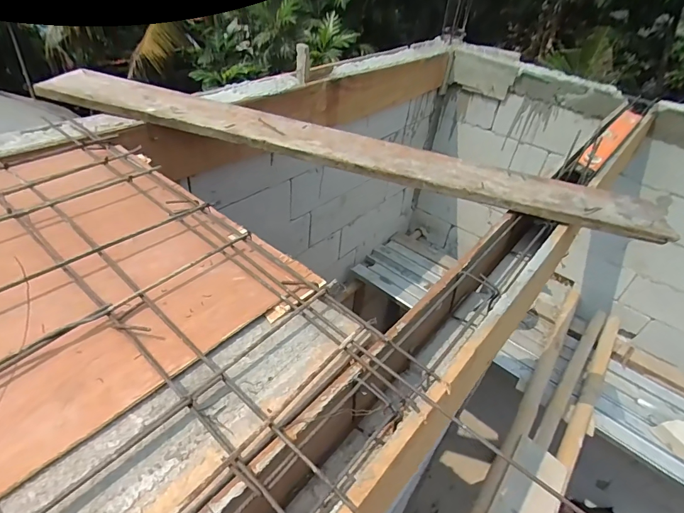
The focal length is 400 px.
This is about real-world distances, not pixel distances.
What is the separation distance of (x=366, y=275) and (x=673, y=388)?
5.406 ft

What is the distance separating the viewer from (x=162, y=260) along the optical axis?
0.646 meters

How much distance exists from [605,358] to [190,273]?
2.146 metres

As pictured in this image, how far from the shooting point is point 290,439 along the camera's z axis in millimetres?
453

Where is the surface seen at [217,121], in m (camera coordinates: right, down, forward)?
(-0.312, -0.339, 1.012)

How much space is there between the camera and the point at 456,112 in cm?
240.5

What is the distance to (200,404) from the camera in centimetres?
47.3

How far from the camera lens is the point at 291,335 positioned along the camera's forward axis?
56.8cm

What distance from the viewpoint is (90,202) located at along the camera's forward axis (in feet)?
2.466

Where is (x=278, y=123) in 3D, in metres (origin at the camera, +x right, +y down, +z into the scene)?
(-0.163, -0.343, 1.044)

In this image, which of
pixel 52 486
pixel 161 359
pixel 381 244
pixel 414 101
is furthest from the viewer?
pixel 381 244

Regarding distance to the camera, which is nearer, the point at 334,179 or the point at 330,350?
the point at 330,350

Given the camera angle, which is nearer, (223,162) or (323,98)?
(223,162)

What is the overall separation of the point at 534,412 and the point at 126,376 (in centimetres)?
164.5

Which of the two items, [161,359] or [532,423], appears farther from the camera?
[532,423]

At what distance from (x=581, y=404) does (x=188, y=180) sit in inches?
71.71

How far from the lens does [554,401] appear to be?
175.0 centimetres

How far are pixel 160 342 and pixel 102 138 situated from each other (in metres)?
0.606

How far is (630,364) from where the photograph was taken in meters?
2.076

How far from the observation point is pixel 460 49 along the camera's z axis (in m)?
2.219

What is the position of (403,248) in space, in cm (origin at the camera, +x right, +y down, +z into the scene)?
(40.4, -5.3, 267.2)

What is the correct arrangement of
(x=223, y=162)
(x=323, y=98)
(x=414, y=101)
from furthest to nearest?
(x=414, y=101) > (x=323, y=98) > (x=223, y=162)

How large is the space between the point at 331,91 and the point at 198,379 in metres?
1.296
